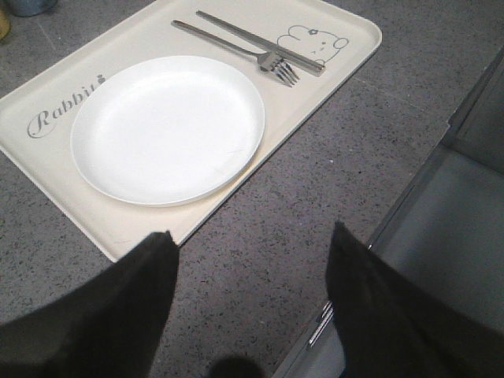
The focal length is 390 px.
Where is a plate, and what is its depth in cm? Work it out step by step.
Location: (167, 131)
Edge pixels: (72, 131), (263, 131)
Span in the image = 263 − 72 = 191 px
Real span ≈ 18.3 cm
Depth = focal length × real span ÷ span in the image = 390 × 18.3 ÷ 191 = 37.4 cm
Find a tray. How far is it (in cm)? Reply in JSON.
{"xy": [39, 112], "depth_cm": 41.2}
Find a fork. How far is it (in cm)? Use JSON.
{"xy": [272, 62], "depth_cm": 42.4}
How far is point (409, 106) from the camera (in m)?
0.386
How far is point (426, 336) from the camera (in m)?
0.070
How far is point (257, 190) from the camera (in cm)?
34.4
